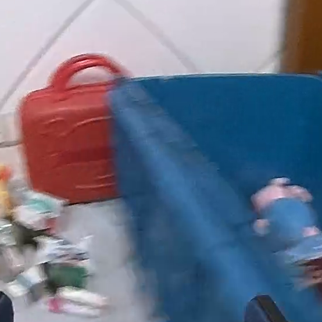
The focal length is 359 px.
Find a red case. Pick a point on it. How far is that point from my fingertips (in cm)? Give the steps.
Where the fingertips would meet: pixel (122, 293), depth ~ 13.1 cm
Red case: pixel (69, 141), depth ~ 64.1 cm
Forward = object depth - fingertip depth = 64.1 - 13.1 = 51.0 cm
Right of the fingertips ~ -9.8 cm
Down from the fingertips ~ -14.2 cm
Distance = sqrt(forward**2 + right**2 + down**2) = sqrt(51.0**2 + (-9.8)**2 + (-14.2)**2) = 53.8 cm
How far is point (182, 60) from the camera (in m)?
0.739
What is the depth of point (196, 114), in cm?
53.1
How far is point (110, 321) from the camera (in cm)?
49.4
